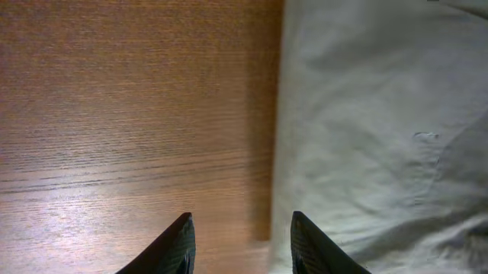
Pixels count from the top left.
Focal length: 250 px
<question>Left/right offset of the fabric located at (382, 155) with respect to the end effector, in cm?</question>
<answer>Should be 13.7 cm right.</answer>
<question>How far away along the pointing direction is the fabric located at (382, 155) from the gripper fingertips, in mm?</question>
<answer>141 mm ahead.</answer>
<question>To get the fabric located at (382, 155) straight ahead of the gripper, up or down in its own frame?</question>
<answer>It's down in the gripper's frame.</answer>
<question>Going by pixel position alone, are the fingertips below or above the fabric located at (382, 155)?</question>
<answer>In the frame, the fingertips are below the fabric located at (382, 155).</answer>
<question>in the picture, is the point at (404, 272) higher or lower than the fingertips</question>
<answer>In the picture, the point at (404, 272) appears lower than the fingertips.</answer>
